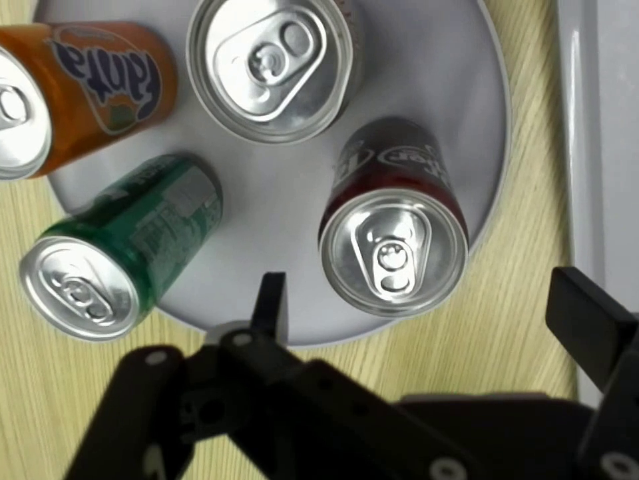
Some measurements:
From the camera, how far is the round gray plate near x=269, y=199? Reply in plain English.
The depth of the round gray plate near x=269, y=199 is 11 inches.

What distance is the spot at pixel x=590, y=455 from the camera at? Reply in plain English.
From the viewpoint of this photo, the spot at pixel x=590, y=455 is 3 inches away.

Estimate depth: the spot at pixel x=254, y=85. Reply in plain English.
In camera coordinates, the spot at pixel x=254, y=85 has a depth of 6 inches.

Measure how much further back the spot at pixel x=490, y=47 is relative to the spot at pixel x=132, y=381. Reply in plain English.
Relative to the spot at pixel x=132, y=381, the spot at pixel x=490, y=47 is further back by 5 inches.

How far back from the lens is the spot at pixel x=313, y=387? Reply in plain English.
Along the camera's viewing axis, the spot at pixel x=313, y=387 is 3 inches out.

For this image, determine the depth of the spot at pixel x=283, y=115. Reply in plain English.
From the lens, the spot at pixel x=283, y=115 is about 6 inches away.

